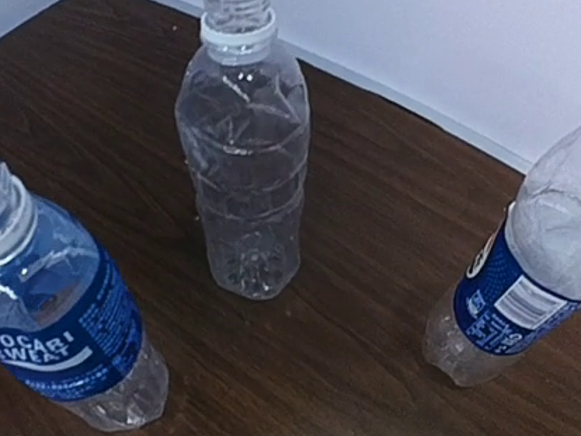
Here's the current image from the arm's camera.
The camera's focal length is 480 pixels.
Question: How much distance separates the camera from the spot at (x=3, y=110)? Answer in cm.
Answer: The camera is 42.3 centimeters from the spot at (x=3, y=110).

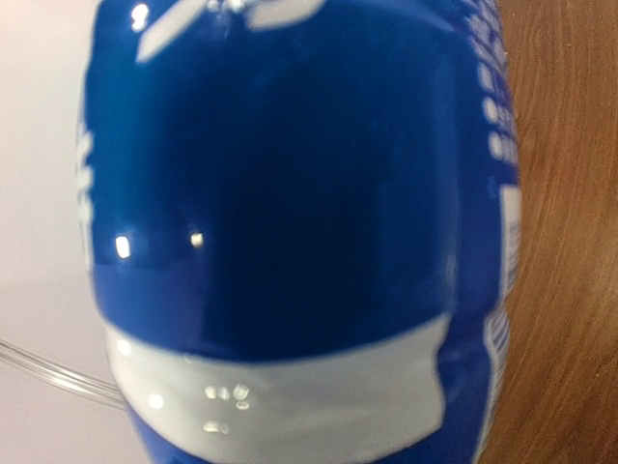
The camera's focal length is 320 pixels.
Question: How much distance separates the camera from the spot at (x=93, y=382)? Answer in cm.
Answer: The camera is 46.7 centimeters from the spot at (x=93, y=382).

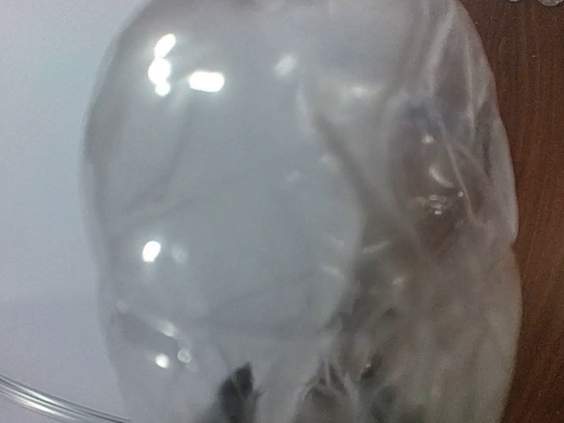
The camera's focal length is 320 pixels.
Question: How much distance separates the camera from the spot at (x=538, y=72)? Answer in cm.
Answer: The camera is 30.6 centimeters from the spot at (x=538, y=72).

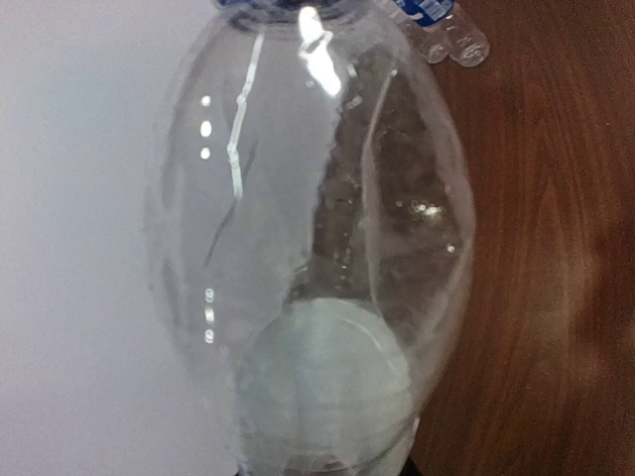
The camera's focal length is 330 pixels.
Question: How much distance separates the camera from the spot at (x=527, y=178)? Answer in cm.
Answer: The camera is 30.7 centimeters from the spot at (x=527, y=178).

